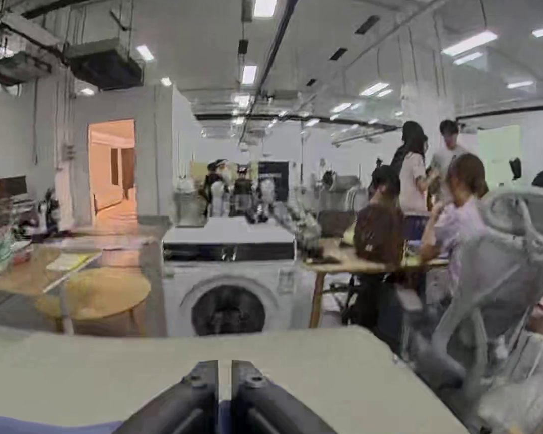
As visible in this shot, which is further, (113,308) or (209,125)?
(209,125)

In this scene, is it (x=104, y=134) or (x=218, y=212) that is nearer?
(x=218, y=212)

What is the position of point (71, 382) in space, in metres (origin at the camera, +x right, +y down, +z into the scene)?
(-0.547, 0.464, 0.569)

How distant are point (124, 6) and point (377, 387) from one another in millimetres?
7355

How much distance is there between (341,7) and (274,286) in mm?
6893

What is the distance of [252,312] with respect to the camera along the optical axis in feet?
4.29

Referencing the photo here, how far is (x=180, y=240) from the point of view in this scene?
1.14 m

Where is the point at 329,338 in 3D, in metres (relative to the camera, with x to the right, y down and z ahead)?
(0.217, 0.424, 0.946)

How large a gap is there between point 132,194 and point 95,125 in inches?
70.09

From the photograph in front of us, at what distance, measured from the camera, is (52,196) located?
2939mm

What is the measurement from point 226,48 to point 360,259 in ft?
25.08

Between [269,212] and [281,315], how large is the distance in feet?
1.83

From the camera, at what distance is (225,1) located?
527.0 centimetres

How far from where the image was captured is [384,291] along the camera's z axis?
4.822ft

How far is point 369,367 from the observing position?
771mm

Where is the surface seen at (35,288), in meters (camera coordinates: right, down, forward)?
(-0.877, 0.261, 0.795)

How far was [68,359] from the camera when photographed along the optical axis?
66.7cm

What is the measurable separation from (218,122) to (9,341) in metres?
7.30

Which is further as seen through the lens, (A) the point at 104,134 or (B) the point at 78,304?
(A) the point at 104,134

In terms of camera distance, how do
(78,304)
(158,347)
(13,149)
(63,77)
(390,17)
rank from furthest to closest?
(390,17), (63,77), (13,149), (78,304), (158,347)

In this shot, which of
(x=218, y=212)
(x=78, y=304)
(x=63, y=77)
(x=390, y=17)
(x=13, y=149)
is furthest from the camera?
(x=390, y=17)

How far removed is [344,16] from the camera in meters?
5.88

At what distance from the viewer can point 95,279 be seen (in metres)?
1.65
